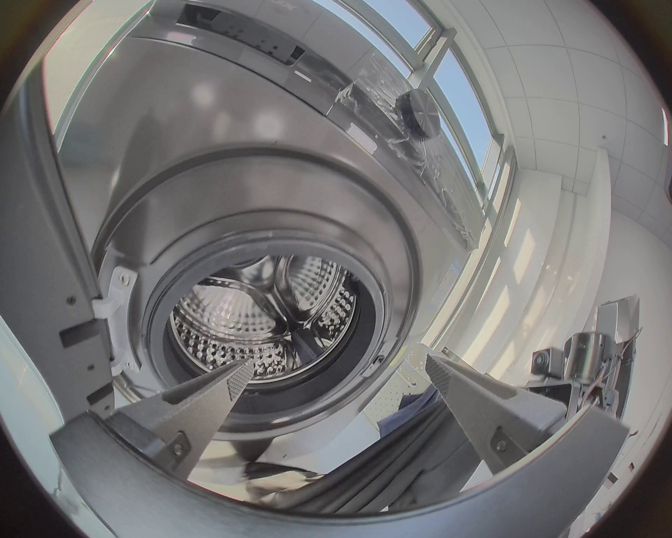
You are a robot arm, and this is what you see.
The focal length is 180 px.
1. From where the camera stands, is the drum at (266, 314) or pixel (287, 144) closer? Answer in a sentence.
Pixel (287, 144) is nearer the lens.
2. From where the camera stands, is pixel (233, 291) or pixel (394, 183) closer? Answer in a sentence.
Pixel (394, 183) is nearer the lens.
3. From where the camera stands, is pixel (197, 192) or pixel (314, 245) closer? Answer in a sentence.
Pixel (197, 192) is nearer the lens.
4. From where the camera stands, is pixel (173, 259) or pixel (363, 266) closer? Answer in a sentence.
Pixel (173, 259) is nearer the lens.
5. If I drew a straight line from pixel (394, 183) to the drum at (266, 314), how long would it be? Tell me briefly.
Best guess: 0.482 m.
